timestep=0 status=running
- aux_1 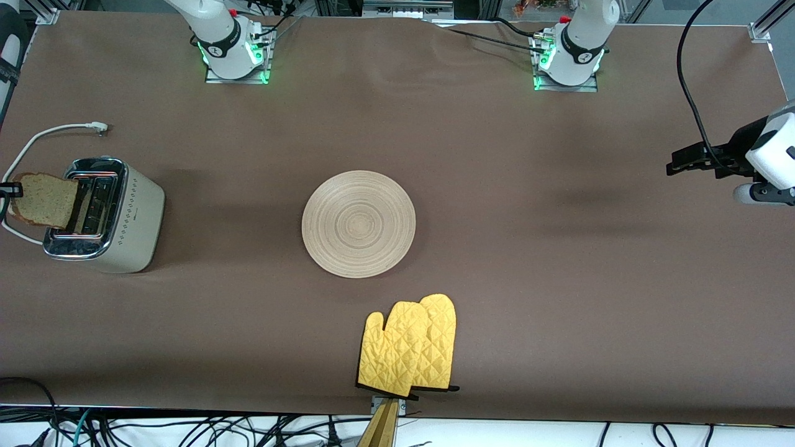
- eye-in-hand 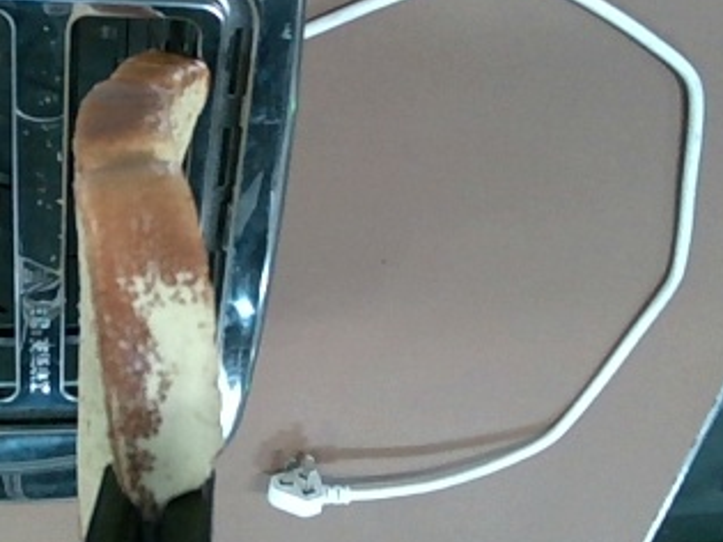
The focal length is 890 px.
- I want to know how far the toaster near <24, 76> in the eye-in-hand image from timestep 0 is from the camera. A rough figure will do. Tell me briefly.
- Approximately 233 mm.
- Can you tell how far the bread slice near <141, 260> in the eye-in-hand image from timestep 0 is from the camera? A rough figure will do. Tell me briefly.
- Estimated at 141 mm.
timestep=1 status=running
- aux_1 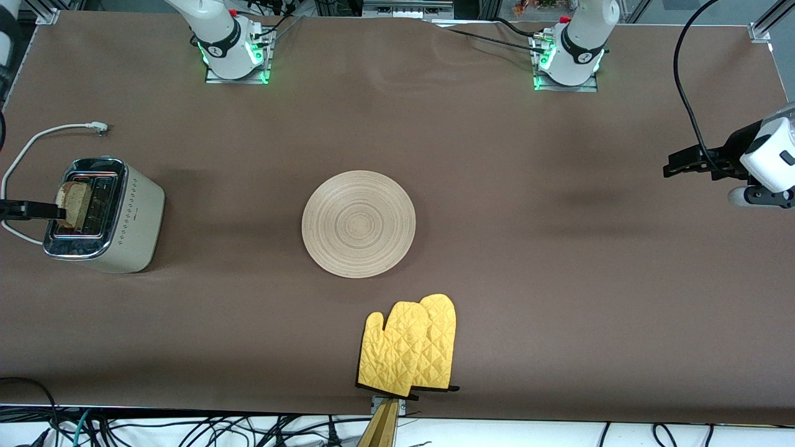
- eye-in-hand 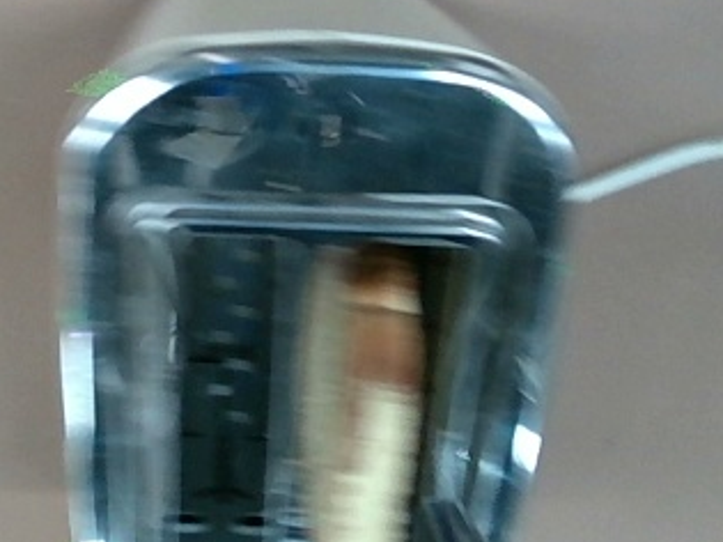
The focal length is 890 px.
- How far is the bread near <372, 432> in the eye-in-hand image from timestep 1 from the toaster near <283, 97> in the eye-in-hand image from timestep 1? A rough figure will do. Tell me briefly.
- Approximately 118 mm.
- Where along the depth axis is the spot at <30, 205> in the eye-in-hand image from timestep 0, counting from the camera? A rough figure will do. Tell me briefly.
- 256 mm from the camera.
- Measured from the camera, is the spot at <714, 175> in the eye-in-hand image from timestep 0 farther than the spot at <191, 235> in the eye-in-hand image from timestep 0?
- yes
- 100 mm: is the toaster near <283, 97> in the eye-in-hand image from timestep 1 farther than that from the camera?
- yes
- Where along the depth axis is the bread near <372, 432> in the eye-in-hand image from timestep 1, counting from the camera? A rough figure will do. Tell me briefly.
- Around 300 mm.
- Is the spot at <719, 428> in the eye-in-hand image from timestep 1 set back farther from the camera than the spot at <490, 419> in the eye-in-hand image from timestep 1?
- yes
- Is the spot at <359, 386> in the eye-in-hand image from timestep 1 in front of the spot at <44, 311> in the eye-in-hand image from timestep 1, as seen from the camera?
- yes
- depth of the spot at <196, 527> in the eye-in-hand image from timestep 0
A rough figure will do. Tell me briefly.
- Looks like 138 mm.
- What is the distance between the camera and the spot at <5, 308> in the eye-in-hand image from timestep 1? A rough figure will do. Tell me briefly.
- Depth: 454 mm.
